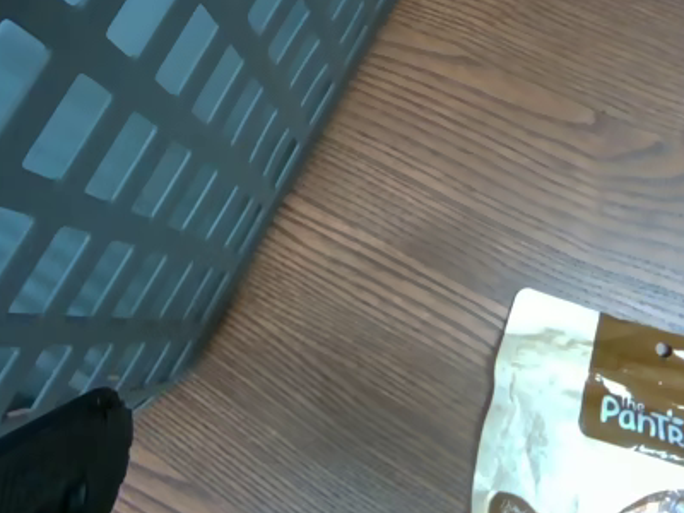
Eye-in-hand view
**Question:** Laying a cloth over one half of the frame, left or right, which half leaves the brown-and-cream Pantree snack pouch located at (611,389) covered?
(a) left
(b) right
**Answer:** b

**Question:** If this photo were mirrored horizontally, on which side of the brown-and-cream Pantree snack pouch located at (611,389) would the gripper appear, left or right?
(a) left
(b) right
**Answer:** b

